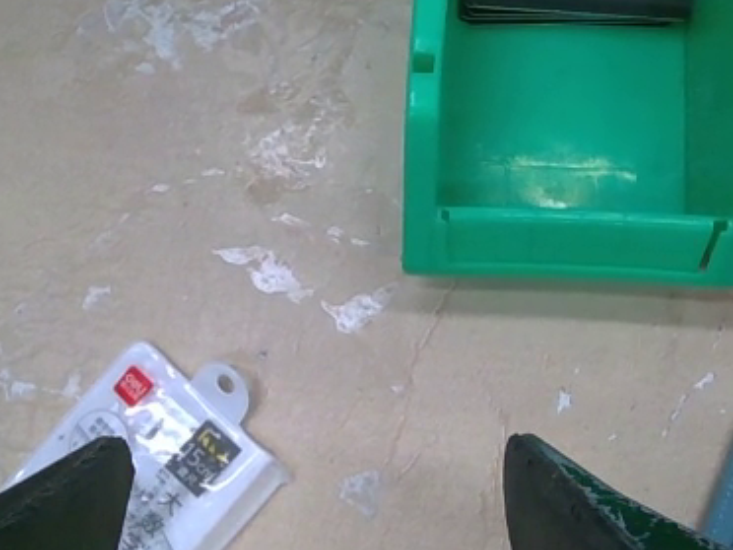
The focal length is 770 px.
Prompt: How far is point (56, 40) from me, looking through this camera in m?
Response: 0.333 metres

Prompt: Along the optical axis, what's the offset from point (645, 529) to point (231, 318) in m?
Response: 0.213 metres

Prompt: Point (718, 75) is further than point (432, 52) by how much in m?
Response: 0.042 metres

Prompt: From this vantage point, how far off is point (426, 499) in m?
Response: 0.290 metres

